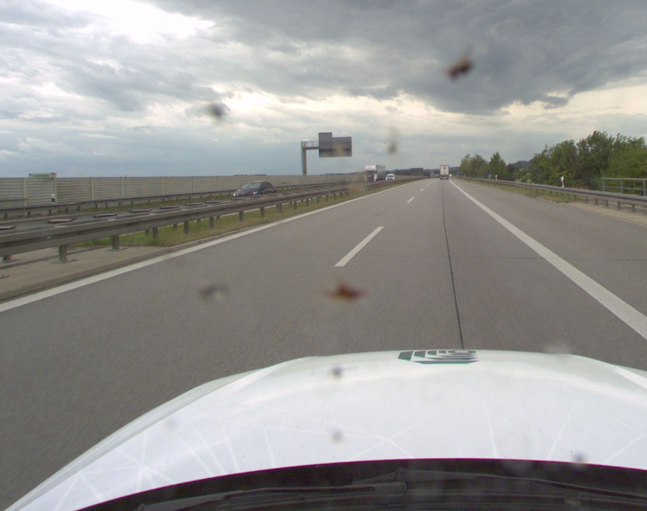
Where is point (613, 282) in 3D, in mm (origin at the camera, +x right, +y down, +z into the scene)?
(3911, 427, 5920)

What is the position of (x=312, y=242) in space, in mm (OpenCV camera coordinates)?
(-167, -298, 11031)

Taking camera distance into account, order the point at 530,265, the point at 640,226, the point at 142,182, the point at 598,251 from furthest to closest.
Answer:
the point at 142,182
the point at 640,226
the point at 598,251
the point at 530,265

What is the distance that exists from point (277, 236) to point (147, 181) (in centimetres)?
3234

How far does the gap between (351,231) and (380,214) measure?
16.5ft

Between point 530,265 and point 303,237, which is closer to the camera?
point 530,265

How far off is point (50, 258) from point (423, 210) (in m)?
12.7

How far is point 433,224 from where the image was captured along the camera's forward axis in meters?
13.8

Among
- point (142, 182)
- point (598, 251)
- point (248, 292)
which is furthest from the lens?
point (142, 182)

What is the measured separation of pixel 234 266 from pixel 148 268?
4.51 ft

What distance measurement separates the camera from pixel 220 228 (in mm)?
14070

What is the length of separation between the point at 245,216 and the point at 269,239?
21.1 ft

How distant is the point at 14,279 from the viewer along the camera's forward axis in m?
7.91

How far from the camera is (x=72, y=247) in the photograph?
37.1 feet

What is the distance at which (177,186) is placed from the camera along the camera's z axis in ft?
150

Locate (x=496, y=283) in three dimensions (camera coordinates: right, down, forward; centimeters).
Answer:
(235, 40, 626)

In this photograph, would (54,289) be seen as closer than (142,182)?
Yes

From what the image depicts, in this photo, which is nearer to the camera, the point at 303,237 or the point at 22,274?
the point at 22,274

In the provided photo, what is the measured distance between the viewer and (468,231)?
11877 millimetres

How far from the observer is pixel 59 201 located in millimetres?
33983

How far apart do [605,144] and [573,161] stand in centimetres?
310

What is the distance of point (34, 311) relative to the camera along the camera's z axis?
648 centimetres

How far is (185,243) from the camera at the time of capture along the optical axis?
1151cm
